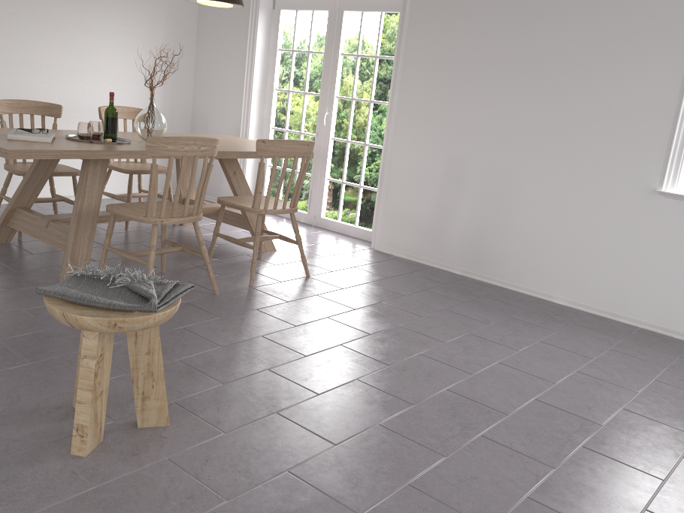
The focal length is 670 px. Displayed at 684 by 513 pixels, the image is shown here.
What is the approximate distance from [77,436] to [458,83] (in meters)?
3.65

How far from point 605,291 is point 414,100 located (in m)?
1.96

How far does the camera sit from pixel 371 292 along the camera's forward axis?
4.25 meters

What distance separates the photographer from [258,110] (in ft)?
20.7

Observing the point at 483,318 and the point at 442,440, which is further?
the point at 483,318

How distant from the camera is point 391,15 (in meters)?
5.35

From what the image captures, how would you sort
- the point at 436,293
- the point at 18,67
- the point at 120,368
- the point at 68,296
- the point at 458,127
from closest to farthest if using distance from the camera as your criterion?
the point at 68,296 → the point at 120,368 → the point at 436,293 → the point at 458,127 → the point at 18,67

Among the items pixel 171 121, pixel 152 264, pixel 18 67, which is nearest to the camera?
pixel 152 264

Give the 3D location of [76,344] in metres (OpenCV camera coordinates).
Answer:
(-1.18, 0.39, 2.95)

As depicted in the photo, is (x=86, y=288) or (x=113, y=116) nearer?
(x=86, y=288)

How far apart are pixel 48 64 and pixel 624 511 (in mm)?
5301

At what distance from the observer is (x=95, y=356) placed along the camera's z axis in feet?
6.84

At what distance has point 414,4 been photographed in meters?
4.96

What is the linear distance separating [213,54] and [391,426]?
4.88 m

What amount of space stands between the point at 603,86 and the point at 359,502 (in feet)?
10.5

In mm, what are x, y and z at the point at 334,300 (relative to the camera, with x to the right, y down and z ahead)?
(-48, 265, 3995)

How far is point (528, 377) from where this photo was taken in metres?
3.19

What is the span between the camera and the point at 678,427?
285 cm

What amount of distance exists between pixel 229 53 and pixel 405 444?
481 cm

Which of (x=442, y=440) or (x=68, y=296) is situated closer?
(x=68, y=296)

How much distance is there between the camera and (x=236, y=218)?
4.99 metres

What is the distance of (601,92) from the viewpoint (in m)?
4.19

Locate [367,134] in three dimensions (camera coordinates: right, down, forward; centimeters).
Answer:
(22, -103, 562)
